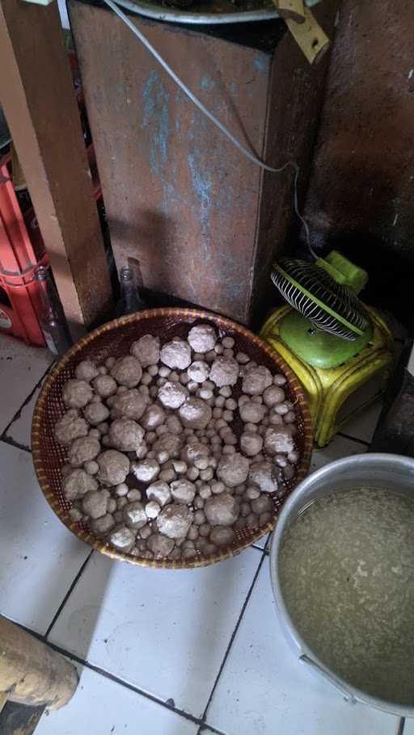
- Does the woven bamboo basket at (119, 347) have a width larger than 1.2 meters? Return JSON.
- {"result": false}
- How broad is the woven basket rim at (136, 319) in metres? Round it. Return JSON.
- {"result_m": 0.5}
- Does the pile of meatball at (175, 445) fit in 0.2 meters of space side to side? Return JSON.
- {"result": false}
